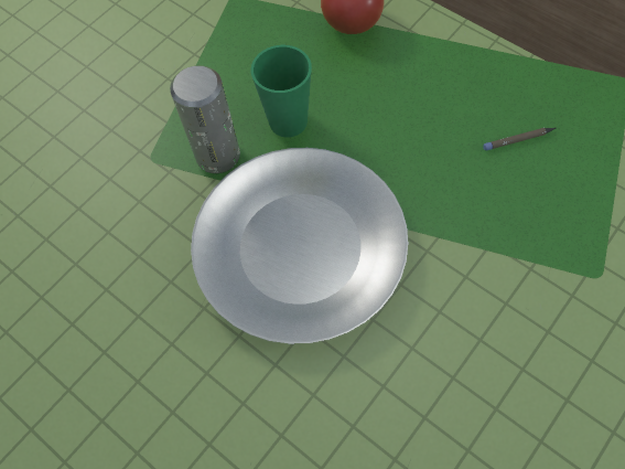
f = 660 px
Along the camera's viewing axis, the can at (x=206, y=118) is 68 centimetres out.
Relative to the camera, the cup at (x=283, y=75) sits at a depth of 77 centimetres.
The scene depth at the pen at (x=517, y=138) is 77 centimetres.
Taking depth into account, the plate at (x=299, y=245) and the pen at (x=517, y=138) are 29 centimetres apart.
The estimated distance from the can at (x=206, y=118) to the cup at (x=283, y=75) is 13 centimetres.
From the lens, the plate at (x=299, y=245) is about 73 centimetres away.
Pixel (x=321, y=156) lies at roughly 76 centimetres from the camera.
The camera sees pixel (x=354, y=253) at a depth of 72 centimetres.
